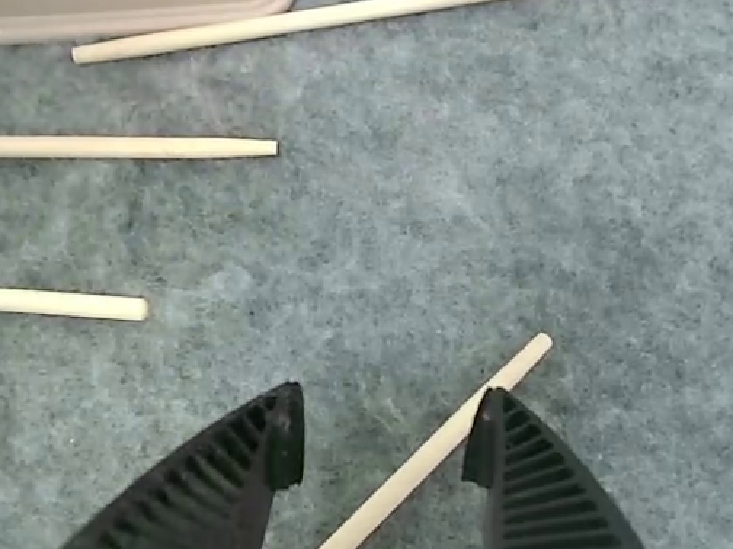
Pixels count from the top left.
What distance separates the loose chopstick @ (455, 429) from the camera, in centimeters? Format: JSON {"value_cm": 16}
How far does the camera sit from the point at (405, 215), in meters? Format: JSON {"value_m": 0.17}
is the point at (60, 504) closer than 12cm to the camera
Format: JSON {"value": false}
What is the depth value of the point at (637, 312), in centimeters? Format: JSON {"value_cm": 17}
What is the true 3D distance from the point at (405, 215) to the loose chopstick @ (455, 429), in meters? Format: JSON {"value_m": 0.06}
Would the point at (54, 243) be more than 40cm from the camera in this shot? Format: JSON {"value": false}
